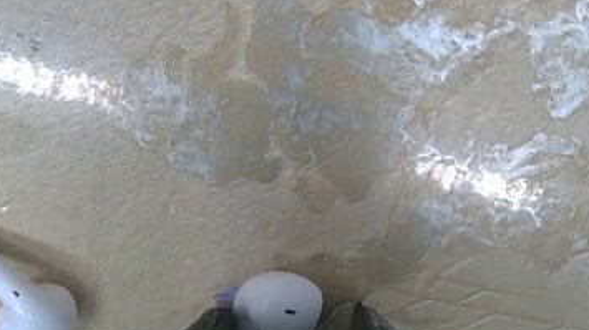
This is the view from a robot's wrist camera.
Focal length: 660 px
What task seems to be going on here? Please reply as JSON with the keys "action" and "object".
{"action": "grasping", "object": "rounded white object"}
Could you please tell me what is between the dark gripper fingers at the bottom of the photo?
A rounded white object with a small black mark
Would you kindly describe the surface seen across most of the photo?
Worn, textured tan surface with pale patches
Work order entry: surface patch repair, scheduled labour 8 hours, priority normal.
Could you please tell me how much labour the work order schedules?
8 hours
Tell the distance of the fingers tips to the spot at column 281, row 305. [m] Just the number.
0.007
